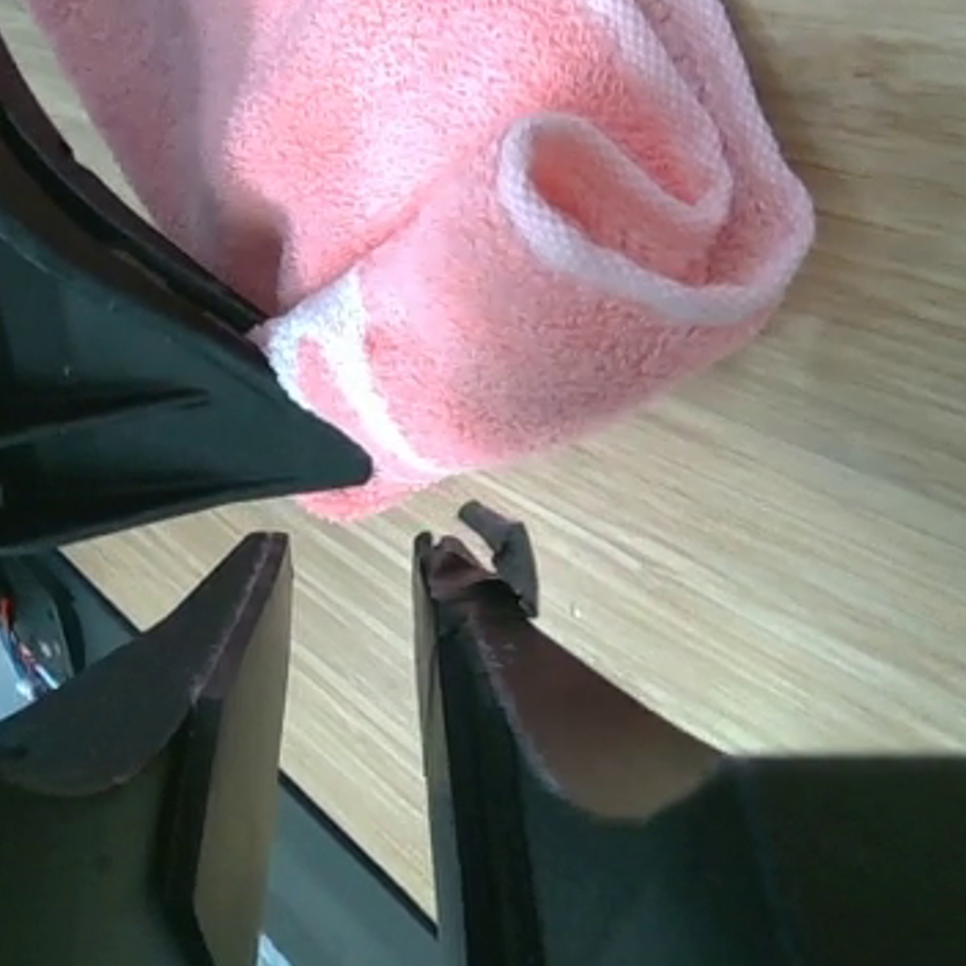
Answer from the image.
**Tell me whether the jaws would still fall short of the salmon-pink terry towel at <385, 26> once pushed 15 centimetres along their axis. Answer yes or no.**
no

